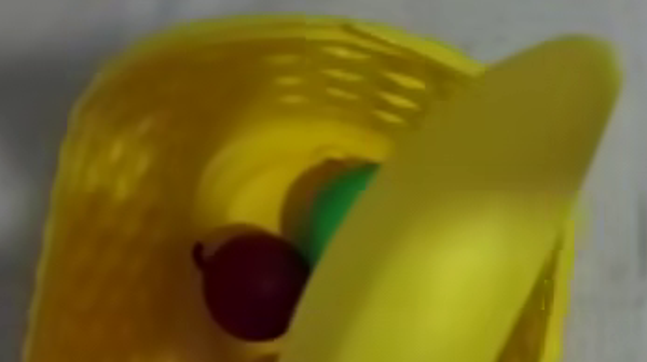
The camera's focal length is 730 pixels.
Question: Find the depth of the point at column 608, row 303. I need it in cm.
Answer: 36.6 centimetres.

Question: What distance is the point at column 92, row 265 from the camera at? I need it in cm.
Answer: 28.8 centimetres.

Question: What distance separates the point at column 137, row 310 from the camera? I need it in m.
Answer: 0.321 metres.

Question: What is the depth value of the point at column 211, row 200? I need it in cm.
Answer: 34.4 centimetres.

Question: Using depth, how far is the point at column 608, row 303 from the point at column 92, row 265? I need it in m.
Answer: 0.264 metres.

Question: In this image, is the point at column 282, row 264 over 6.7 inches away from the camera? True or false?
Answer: True.

